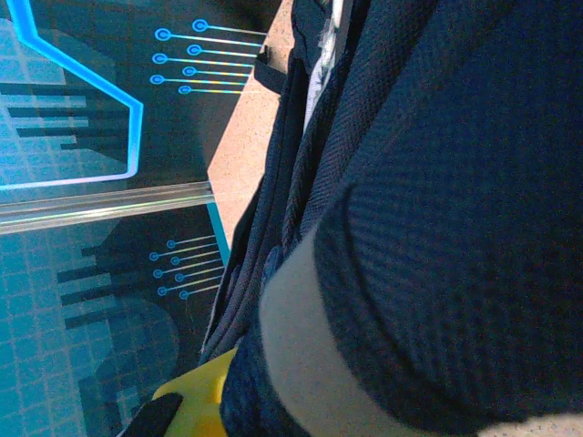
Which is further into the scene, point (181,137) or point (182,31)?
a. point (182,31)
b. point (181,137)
b.
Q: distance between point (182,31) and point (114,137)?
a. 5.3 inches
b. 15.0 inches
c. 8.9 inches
c.
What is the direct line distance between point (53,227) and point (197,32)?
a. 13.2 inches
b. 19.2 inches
b.
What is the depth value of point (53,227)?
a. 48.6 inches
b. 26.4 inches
b.
